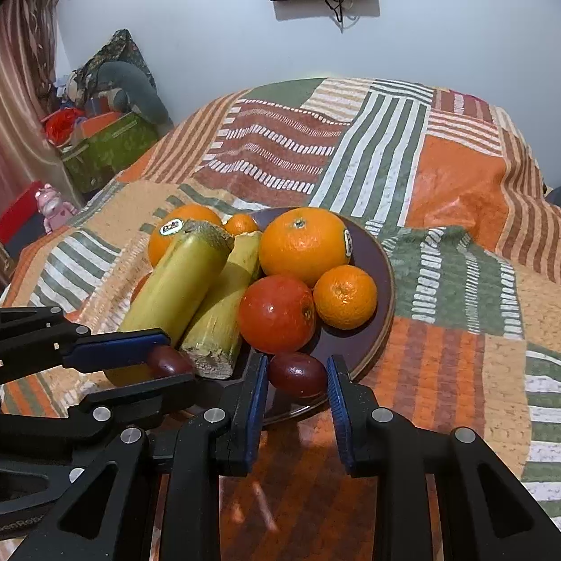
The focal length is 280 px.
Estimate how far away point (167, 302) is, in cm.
13.7
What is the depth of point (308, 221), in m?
0.174
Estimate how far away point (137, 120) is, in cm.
108.3
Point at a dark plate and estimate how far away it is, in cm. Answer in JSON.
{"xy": [360, 346], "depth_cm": 14.7}
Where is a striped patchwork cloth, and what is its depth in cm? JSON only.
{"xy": [495, 346], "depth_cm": 14.2}
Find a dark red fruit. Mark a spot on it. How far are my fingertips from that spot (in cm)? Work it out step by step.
Where the fingertips would meet: at (296, 372), depth ≈ 12.9 cm
Dark red fruit: at (296, 374), depth ≈ 11.6 cm
Forward = object depth - fingertip depth = 11.6 - 12.9 = -1.3 cm
Right of the fingertips ≈ 0.0 cm
Down from the fingertips ≈ -0.3 cm
Total distance = √(forward² + right² + down²) = √((-1.3)² + 0.0² + (-0.3)²) = 1.3 cm
